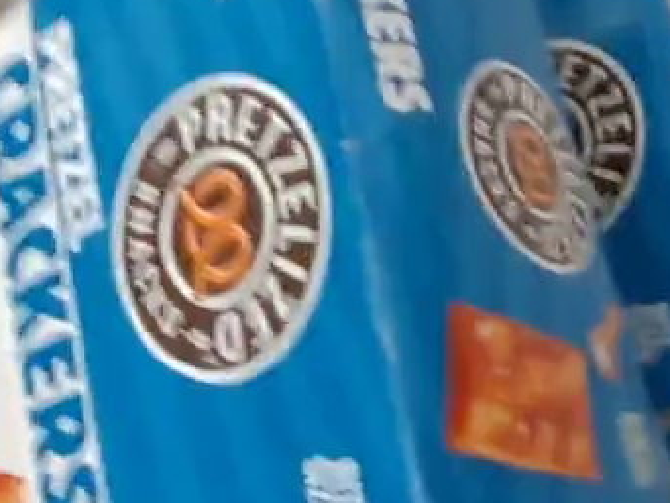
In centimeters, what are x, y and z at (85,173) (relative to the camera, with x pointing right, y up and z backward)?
(-5.2, 1.6, -24.5)

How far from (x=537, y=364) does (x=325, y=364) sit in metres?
0.04

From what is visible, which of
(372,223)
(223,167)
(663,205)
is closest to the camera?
(372,223)

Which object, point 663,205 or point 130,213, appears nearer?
point 130,213

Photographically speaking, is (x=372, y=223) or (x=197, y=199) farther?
(x=197, y=199)

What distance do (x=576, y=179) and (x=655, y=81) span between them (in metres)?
0.07

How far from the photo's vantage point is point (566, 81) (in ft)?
1.00

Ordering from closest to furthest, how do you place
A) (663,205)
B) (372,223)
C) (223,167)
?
(372,223), (223,167), (663,205)

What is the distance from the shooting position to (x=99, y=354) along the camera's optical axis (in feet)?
0.78

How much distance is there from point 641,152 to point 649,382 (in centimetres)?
5.5

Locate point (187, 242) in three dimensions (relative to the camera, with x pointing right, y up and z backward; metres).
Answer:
(-0.028, 0.002, -0.224)

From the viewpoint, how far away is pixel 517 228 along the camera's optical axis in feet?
0.70

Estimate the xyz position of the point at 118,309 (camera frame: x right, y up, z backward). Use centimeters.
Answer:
(-4.3, -1.2, -23.5)

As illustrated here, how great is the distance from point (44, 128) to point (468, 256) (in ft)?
0.34

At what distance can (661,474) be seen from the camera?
0.733ft

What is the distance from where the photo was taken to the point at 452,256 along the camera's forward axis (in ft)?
0.66

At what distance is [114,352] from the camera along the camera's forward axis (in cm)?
23.5

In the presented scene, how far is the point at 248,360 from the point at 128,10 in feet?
0.26

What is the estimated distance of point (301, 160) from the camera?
206mm

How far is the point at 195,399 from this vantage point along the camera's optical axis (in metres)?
0.22

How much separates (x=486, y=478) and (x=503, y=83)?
80mm

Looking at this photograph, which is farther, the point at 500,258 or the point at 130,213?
the point at 130,213

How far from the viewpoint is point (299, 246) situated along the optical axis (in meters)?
0.20
